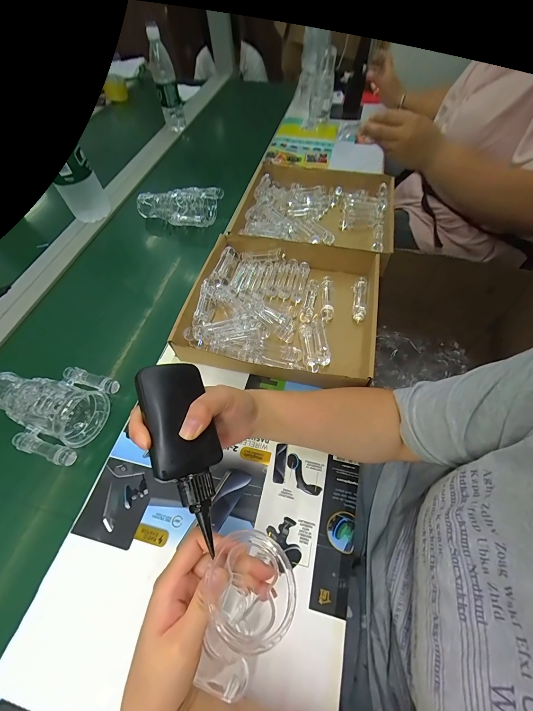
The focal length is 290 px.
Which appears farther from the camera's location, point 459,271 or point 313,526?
point 459,271

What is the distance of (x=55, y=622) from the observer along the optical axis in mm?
316

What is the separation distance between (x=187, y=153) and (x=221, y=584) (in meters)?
1.230

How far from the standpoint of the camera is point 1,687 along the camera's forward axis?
0.945ft

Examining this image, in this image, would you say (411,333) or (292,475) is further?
(411,333)

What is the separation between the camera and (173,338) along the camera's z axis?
44.9 cm

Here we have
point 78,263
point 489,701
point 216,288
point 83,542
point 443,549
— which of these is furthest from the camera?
point 78,263

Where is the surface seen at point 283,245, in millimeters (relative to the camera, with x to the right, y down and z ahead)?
(33, -214, 568)

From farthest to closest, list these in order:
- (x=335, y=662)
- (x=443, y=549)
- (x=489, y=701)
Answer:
(x=335, y=662) > (x=443, y=549) > (x=489, y=701)

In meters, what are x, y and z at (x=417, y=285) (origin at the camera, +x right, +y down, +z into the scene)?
(0.410, -0.190, 0.793)

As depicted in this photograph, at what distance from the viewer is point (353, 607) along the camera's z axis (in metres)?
0.439

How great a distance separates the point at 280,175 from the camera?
76.2 cm

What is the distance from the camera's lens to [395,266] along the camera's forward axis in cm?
77.5

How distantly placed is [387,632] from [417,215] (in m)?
0.885

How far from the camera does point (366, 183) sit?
693mm

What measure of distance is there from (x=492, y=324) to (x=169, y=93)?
118.0 cm

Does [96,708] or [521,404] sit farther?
[96,708]

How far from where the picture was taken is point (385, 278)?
2.680 ft

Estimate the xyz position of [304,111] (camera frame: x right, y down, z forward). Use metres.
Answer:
(0.136, -0.871, 1.047)

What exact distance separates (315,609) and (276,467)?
151 mm

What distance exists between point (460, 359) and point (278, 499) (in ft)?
2.654

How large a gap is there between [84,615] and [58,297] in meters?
0.570

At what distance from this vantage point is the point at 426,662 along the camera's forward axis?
23.6cm
